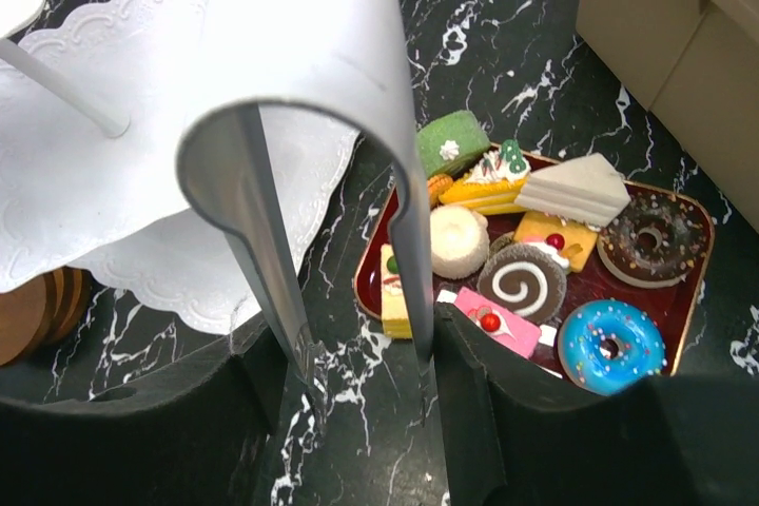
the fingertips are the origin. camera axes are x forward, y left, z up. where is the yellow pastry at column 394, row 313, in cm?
17.5, -1.5, -2.2
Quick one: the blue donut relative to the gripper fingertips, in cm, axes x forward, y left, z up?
16.6, -16.1, -2.6
